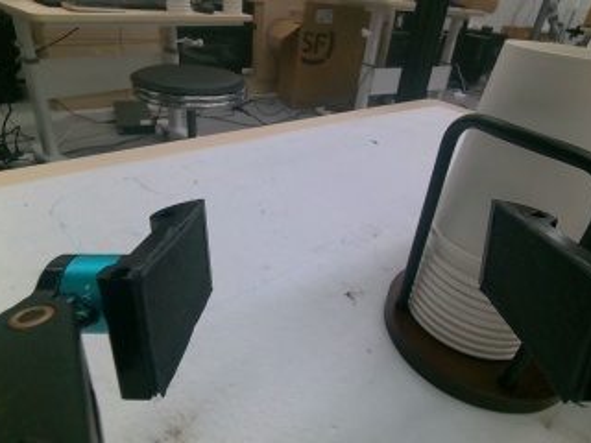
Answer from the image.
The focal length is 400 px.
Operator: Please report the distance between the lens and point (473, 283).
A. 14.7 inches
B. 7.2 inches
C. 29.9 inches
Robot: B
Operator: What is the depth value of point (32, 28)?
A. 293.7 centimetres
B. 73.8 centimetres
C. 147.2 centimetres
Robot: C
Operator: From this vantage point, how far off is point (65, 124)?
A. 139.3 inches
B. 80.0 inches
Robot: B
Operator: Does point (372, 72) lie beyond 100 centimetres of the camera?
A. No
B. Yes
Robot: B
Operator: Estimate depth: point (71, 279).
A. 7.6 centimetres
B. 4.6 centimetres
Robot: A
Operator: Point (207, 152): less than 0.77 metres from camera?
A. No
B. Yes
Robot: B
